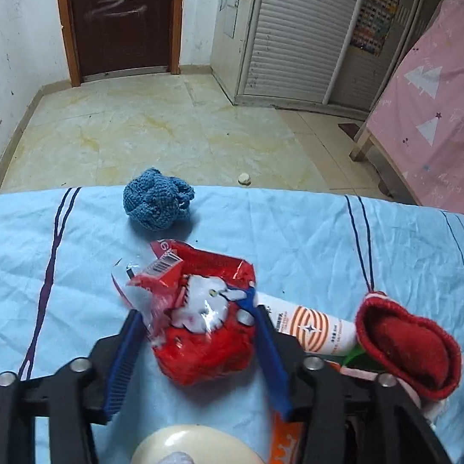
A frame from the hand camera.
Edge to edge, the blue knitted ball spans 0.038 m.
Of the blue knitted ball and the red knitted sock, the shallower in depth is the red knitted sock.
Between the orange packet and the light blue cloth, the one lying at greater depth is the light blue cloth.
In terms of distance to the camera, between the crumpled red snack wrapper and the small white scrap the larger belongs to the small white scrap.
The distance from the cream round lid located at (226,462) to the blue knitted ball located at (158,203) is 0.132 m.
